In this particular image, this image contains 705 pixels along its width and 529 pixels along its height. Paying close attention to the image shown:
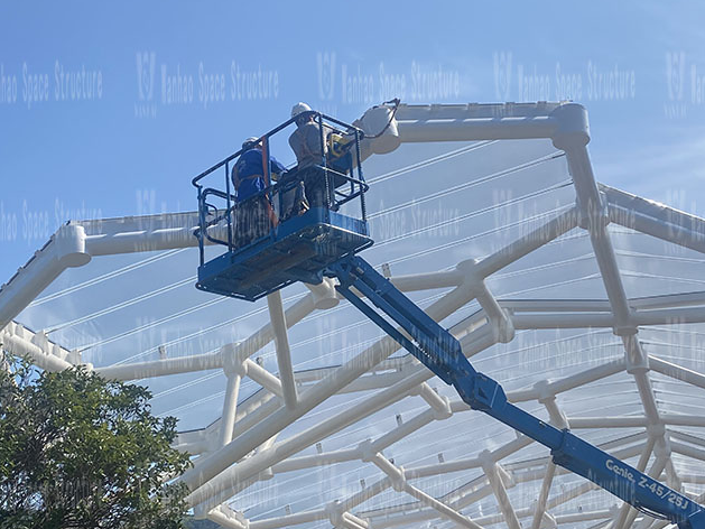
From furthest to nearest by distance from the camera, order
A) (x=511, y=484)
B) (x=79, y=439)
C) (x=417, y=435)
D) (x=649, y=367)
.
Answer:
(x=511, y=484) > (x=417, y=435) > (x=649, y=367) > (x=79, y=439)

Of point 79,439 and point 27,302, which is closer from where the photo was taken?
point 79,439

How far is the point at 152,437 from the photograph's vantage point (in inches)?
525

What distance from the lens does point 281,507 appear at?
39.8 metres

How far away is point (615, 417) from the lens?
114 feet

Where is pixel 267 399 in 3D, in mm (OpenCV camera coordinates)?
(-2417, 3834, 28538)

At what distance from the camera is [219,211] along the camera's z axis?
1684 centimetres

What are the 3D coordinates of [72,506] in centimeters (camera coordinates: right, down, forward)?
(-351, 303, 1264)

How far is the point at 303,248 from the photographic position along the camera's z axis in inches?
551

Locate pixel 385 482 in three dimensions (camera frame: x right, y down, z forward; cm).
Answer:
(124, 834, 3832)

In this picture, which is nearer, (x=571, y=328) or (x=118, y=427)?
(x=118, y=427)

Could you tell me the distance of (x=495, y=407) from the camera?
1547cm

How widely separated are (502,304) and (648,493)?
10490mm

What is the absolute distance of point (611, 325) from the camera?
81.4ft

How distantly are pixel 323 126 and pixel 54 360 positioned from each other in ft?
39.7

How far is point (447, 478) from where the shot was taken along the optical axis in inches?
1732

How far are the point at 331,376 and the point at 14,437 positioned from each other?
31.8ft

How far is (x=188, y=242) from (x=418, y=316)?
5.21 metres

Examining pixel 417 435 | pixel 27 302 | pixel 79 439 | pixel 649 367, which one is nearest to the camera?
pixel 79 439

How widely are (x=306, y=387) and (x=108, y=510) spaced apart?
15641 mm

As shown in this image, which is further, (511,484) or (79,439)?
(511,484)

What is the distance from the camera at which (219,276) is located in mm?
14649

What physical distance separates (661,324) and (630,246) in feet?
8.24
